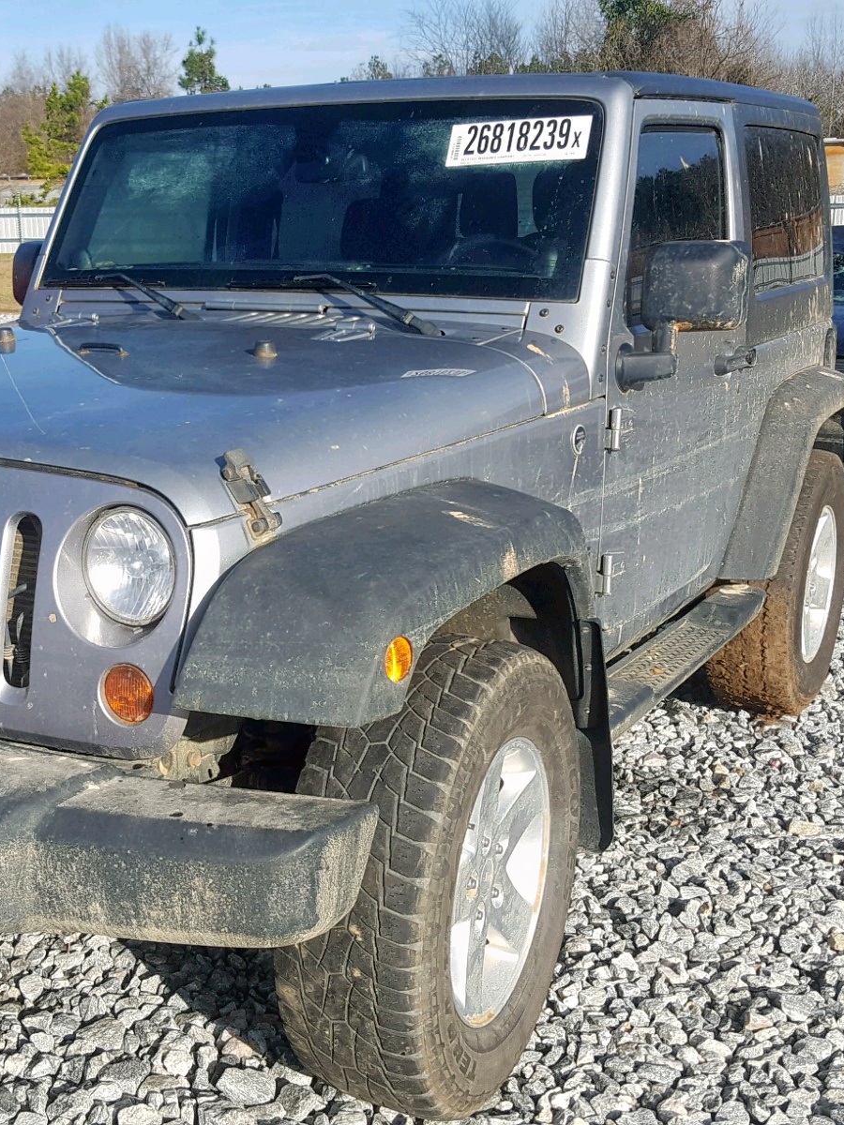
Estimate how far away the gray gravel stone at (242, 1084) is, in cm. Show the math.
Endpoints: (216, 1085), (276, 1090)
True span ~ 12.4 cm
Span in the image = sqrt((276 - 216)**2 + (1090 - 1085)**2) = 60 px
Focal length ~ 1410 px
Distance from the camera = focal length * true span / span in the image = 1410 * 12.4 / 60 = 291.4 cm
